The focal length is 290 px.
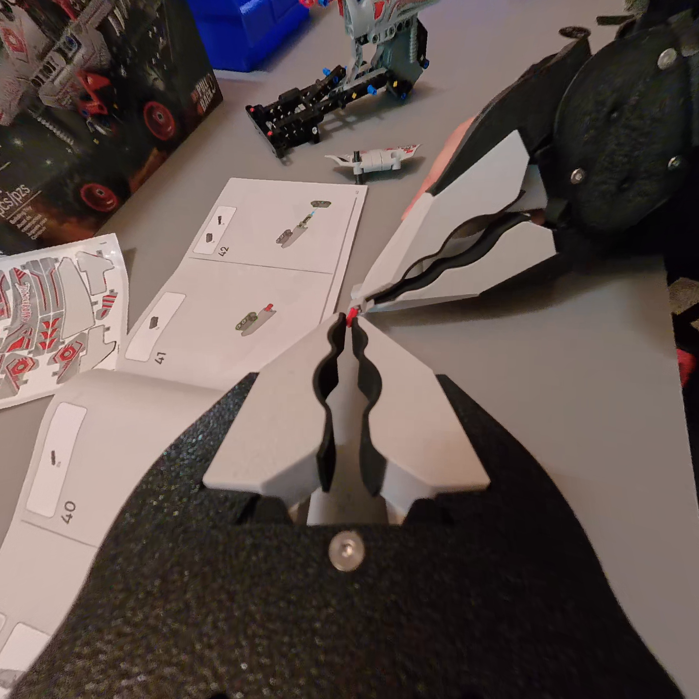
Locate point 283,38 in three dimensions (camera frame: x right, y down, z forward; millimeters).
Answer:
(-88, -414, 390)

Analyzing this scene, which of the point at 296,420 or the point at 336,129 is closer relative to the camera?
the point at 296,420

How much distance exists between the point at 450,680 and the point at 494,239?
15.9cm

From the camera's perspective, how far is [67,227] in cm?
22.8

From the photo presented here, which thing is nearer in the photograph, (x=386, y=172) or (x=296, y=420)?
(x=296, y=420)

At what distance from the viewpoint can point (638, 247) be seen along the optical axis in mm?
196

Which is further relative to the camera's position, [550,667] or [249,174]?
[249,174]

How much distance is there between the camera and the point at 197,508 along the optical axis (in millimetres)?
60

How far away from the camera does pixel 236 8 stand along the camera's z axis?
0.999 ft

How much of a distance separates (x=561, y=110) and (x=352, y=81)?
24.0 centimetres

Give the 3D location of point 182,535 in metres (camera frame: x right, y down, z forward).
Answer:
(-0.032, 0.035, 0.056)

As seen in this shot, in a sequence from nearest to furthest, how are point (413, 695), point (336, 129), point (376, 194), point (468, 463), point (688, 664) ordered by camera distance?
1. point (413, 695)
2. point (468, 463)
3. point (688, 664)
4. point (376, 194)
5. point (336, 129)

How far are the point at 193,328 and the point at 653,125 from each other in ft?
0.82

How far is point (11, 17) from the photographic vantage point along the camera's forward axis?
6.85 inches

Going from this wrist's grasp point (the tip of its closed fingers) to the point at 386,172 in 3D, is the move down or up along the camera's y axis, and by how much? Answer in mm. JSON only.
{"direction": "up", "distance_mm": 142}

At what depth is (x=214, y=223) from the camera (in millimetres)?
243

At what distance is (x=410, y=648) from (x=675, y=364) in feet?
0.71

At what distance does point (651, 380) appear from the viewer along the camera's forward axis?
0.16 metres

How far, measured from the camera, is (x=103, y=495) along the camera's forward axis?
141mm

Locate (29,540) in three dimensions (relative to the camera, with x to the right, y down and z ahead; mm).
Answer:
(-156, 93, 142)

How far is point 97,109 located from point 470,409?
1.101 ft

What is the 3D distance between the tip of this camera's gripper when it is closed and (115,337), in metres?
0.17

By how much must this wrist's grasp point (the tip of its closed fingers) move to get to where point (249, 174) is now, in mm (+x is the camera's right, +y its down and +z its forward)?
(-93, -147, 118)

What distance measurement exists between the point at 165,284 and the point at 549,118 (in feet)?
0.79

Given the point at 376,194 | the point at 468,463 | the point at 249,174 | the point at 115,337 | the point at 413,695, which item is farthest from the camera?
the point at 249,174

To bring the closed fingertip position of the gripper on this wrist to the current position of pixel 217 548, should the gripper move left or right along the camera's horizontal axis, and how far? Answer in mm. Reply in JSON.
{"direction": "left", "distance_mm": 23}

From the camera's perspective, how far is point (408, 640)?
0.04m
